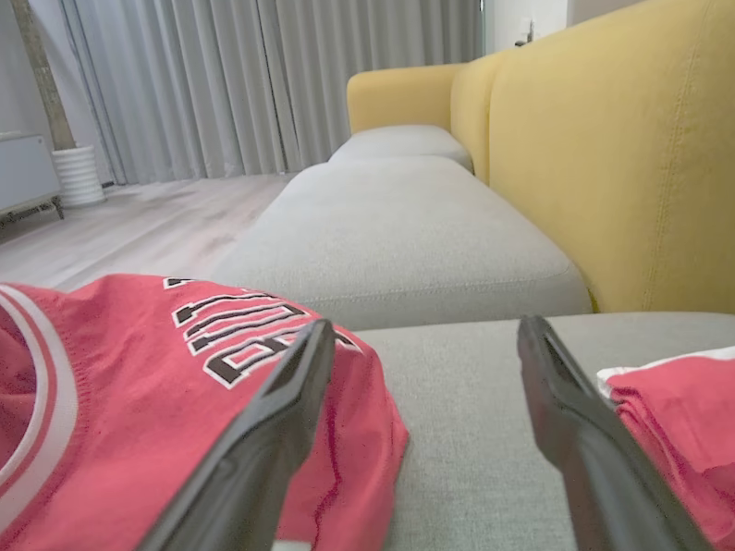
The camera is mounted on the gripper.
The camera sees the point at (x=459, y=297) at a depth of 59 cm.
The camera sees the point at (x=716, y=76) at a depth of 43 cm.
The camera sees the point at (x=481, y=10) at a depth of 328 cm.
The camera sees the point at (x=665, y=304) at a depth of 52 cm.
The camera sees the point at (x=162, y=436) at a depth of 20 cm.
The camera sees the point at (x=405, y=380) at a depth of 33 cm.
